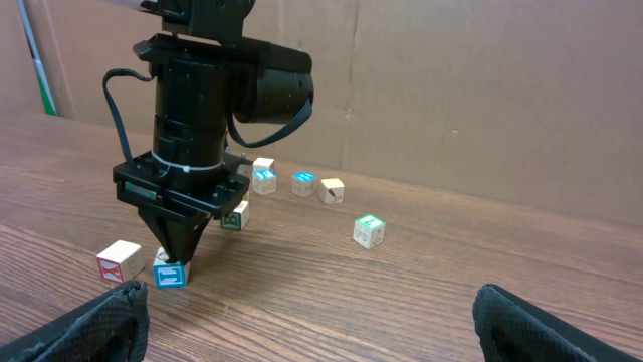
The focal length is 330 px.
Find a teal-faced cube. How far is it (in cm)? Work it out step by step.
Position in the image: (237, 220)
Opposite edges: (225, 229), (248, 210)
Size in the image = √((248 - 225)² + (229 - 210)²) = 30 px
Physical size ≈ 4.0 cm
Distance from the camera = focal length · physical size / size in the image = 330 · 4.0 / 30 = 44.0 cm
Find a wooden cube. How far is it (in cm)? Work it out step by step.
Position in the image: (304, 179)
Opposite edges: (302, 196), (304, 171)
Size in the image = √((304 - 302)² + (196 - 171)²) = 25 px
Physical size ≈ 4.2 cm
Distance from the camera = focal length · physical size / size in the image = 330 · 4.2 / 25 = 55.4 cm
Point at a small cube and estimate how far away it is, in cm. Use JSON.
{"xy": [122, 261], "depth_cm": 33.1}
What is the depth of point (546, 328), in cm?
6.7
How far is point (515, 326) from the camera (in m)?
0.076
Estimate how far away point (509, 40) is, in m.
0.485
